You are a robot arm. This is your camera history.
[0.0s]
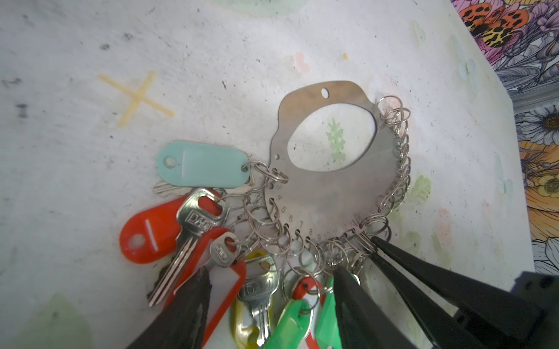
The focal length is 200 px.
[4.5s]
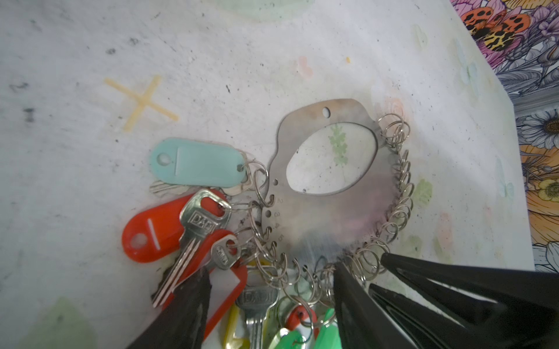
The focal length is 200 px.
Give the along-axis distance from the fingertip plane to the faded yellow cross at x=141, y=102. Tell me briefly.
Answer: Looks like 4.1 cm.
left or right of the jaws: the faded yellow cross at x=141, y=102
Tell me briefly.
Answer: Confirmed: left.
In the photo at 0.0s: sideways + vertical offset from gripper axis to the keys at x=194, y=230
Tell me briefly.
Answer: About 3.8 cm to the left and 1.8 cm up.
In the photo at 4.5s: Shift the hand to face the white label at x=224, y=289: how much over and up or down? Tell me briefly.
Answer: Just 2.4 cm to the left and 0.9 cm down.
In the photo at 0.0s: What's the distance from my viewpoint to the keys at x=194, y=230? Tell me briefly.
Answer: Looks like 9.8 cm.
